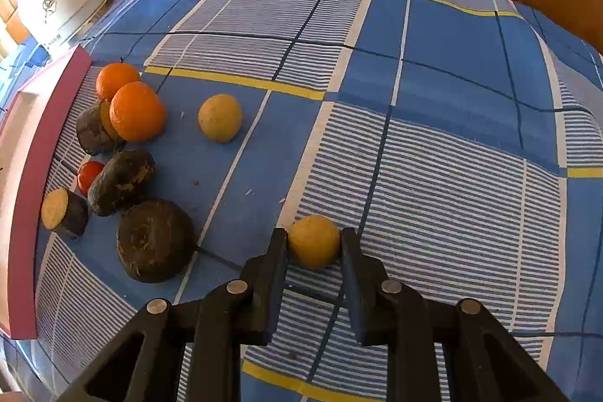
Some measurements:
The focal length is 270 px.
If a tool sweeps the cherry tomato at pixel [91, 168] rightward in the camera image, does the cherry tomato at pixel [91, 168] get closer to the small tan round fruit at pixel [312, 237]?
Yes.
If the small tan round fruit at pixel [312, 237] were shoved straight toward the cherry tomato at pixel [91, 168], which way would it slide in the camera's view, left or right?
Left.
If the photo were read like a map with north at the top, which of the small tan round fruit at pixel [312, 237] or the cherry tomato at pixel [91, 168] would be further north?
The cherry tomato.
